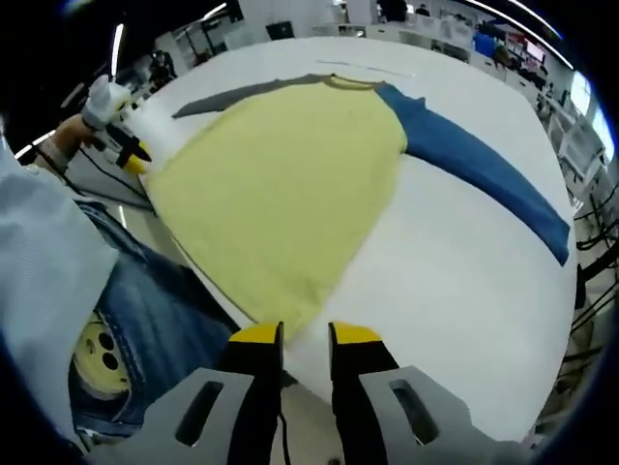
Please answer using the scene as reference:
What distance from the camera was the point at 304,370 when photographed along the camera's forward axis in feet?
0.43

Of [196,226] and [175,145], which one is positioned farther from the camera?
[175,145]

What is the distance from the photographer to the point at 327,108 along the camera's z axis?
28.6cm

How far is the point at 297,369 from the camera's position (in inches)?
5.15

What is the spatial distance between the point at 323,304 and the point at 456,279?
0.12 meters

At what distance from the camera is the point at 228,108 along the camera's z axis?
0.34 m

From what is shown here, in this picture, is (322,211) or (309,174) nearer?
(322,211)

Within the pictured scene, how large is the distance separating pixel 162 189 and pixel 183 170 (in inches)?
1.94

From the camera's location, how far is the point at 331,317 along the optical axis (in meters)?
0.15

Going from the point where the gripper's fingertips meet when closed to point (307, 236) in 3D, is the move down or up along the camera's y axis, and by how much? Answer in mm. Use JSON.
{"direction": "up", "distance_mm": 52}

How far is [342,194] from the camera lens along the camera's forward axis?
0.20 meters

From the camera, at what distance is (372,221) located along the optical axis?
0.592ft

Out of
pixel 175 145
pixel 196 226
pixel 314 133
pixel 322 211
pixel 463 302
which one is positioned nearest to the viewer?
pixel 463 302

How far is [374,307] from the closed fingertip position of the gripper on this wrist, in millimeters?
45

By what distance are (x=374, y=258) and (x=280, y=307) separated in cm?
8.7

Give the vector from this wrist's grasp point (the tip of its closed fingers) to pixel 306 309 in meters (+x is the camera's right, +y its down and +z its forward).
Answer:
(-0.011, 0.004, 0.026)

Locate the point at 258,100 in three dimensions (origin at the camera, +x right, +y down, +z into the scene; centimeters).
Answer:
(-9.3, -26.1, 33.4)

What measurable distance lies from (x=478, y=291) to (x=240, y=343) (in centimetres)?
18.8

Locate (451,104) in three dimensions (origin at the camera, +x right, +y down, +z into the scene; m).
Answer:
(0.285, -0.254, 0.267)

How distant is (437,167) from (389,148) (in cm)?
6.5

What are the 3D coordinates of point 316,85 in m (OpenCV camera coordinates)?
(0.022, -0.303, 0.343)

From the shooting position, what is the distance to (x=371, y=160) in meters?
0.22

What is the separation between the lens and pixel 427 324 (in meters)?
0.13

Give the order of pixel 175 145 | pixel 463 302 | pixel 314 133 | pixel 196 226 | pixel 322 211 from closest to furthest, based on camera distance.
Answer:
pixel 463 302, pixel 322 211, pixel 196 226, pixel 314 133, pixel 175 145

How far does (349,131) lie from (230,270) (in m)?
0.22

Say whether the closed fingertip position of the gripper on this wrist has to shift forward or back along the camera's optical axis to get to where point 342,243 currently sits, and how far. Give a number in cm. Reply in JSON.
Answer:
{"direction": "forward", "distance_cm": 4.8}
